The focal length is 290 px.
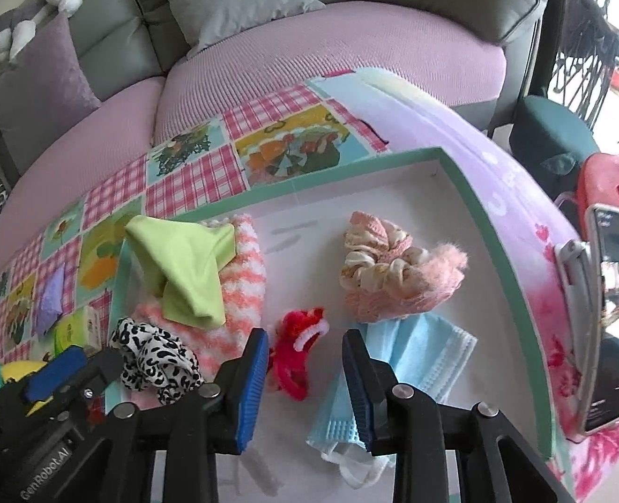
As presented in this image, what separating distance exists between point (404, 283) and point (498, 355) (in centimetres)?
9.2

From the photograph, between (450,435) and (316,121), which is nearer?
(450,435)

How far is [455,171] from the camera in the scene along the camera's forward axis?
0.628ft

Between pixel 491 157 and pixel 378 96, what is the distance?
15.5cm

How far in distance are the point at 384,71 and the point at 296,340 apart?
402 millimetres

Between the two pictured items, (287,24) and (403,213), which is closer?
(403,213)

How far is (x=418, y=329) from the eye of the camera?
152mm

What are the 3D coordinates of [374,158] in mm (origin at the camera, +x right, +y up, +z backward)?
(50, 71, -209)

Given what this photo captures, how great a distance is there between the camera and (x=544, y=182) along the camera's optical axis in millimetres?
553

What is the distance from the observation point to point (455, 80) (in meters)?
0.475

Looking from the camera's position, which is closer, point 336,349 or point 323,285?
point 336,349

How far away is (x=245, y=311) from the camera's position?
18.0 centimetres

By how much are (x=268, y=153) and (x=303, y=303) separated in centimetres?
17.3

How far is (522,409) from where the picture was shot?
0.120 meters

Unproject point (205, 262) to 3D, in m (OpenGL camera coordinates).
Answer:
(-0.069, -0.007, -0.182)

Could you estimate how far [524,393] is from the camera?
123 millimetres

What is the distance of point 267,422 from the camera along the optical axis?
0.528 feet

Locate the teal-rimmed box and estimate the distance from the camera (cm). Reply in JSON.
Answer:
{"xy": [466, 195], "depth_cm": 18.3}
